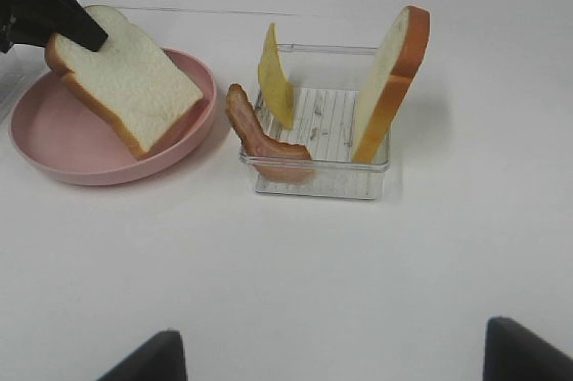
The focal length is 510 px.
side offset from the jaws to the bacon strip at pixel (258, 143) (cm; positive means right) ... -5
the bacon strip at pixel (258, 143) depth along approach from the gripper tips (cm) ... 35
